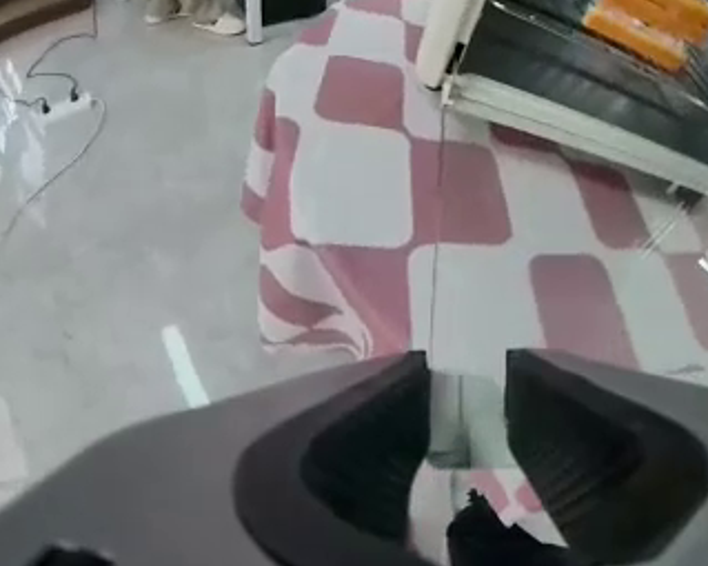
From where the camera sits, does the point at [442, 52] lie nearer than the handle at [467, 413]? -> No.
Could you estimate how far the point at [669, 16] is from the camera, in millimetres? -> 118 mm.
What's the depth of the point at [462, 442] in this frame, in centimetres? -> 14.3 cm.
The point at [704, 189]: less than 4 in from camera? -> No.
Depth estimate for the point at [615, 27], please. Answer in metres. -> 0.145 m.
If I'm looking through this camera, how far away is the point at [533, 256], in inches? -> 7.3 in.
